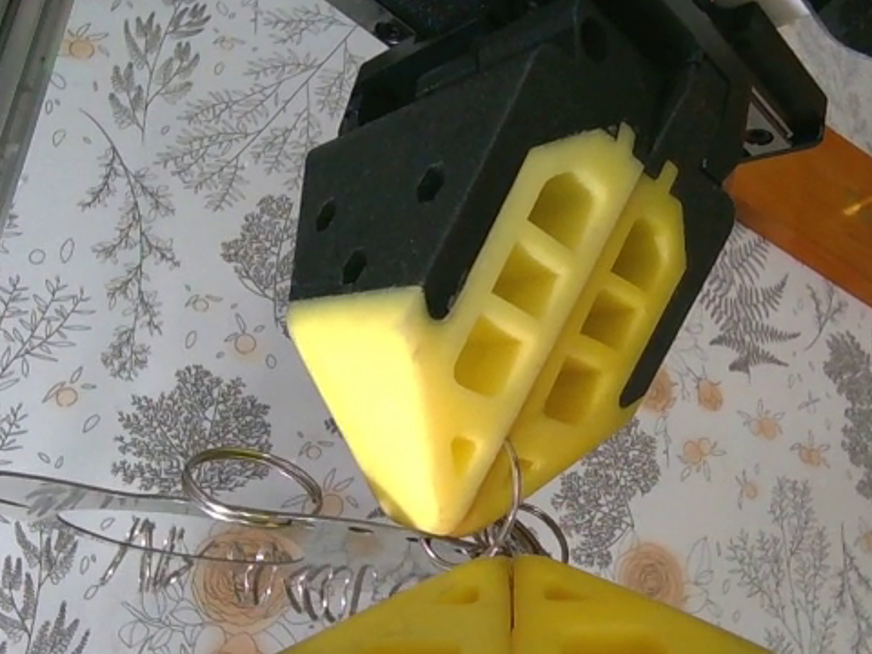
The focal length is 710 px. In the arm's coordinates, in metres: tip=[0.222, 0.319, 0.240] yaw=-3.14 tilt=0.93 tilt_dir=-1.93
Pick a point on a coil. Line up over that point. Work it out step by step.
Coil: at (269, 564)
Spot straight below the gripper: (264, 622)
Gap right in the picture ≈ -0.001 m
Gap up in the picture ≈ 0.022 m
Picture right, in the arm's axes = (cos(yaw), sin(yaw)) = (cos(-3.14), sin(-3.14)) = (-1.000, -0.002)
Picture up, in the arm's axes = (-sin(yaw), cos(yaw)) = (0.002, -1.000)
Move = gap right × picture right + gap up × picture up = -0.001 × (-1.000, -0.002) + 0.022 × (0.002, -1.000) = (0.001, -0.022) m
Goal = tip + move = (0.222, 0.319) + (0.001, -0.022) = (0.223, 0.297) m
Length of the move = √(0.001² + (-0.022)²) = 0.022 m
Lined up already (within 0.02 m)? 0.022 ≥ 0.02, so no
